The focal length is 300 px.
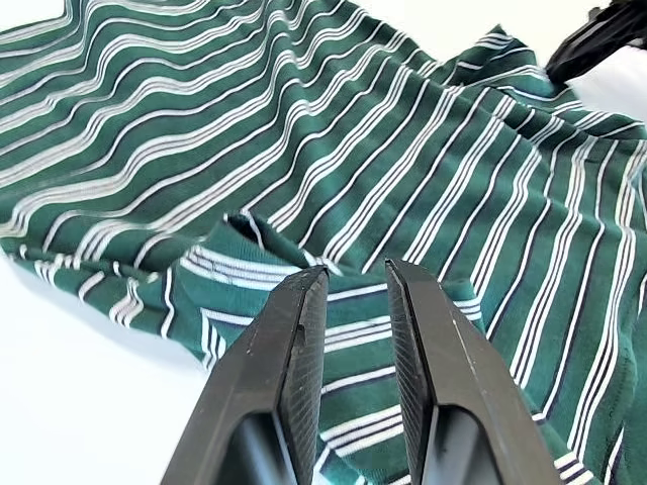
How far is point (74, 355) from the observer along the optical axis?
0.154m

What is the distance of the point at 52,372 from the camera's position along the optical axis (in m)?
0.149

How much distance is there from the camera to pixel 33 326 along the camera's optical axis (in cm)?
15.5

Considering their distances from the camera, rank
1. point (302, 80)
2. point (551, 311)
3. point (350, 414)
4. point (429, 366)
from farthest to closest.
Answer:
point (302, 80) > point (551, 311) > point (350, 414) > point (429, 366)

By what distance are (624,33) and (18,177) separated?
46.7cm

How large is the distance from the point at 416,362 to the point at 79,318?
18.0cm

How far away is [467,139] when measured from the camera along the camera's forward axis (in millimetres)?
242

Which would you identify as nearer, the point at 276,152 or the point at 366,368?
the point at 366,368

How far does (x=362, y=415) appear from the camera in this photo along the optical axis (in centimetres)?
14.1

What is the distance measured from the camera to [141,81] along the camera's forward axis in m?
0.230

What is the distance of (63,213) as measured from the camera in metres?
0.174

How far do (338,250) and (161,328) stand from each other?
10.5 cm

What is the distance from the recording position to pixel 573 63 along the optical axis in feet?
0.915

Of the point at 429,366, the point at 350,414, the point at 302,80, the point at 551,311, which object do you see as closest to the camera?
the point at 429,366

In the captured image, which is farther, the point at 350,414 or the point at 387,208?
the point at 387,208

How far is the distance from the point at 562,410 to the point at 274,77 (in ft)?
1.011

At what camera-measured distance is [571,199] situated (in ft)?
0.758

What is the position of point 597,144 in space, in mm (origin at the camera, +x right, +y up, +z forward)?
(223, 97, 257)

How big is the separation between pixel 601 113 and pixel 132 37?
39.4cm

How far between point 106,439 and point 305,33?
1.127 ft

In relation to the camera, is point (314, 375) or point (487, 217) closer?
point (314, 375)

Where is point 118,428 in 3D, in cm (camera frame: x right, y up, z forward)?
(-10.1, -8.0, 14.4)

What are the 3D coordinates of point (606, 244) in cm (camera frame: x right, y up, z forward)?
(19.0, 1.1, 21.2)
